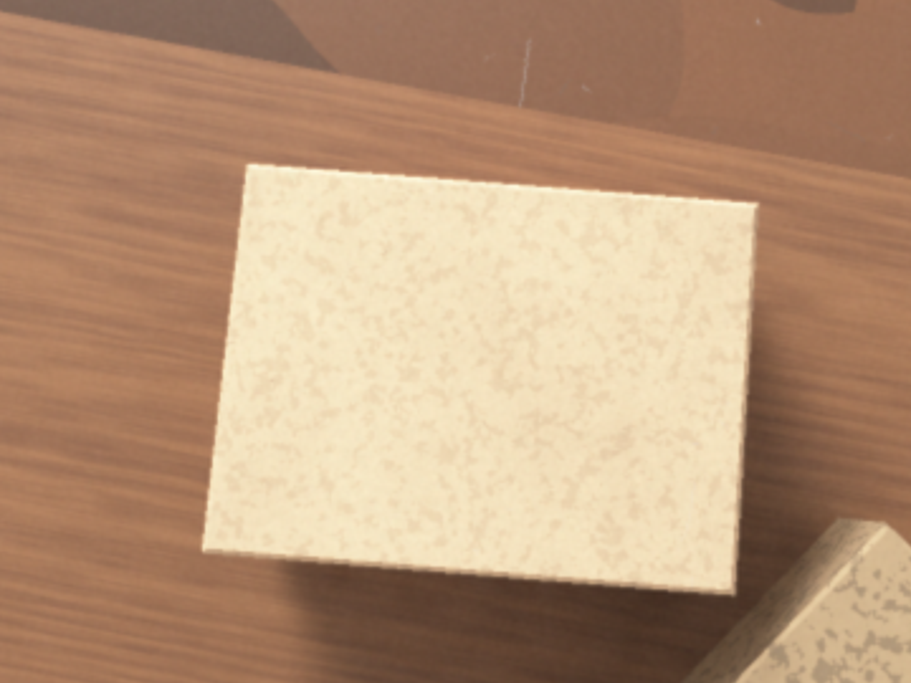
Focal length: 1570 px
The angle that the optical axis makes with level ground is 83 degrees.
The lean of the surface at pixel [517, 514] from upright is 90 degrees.
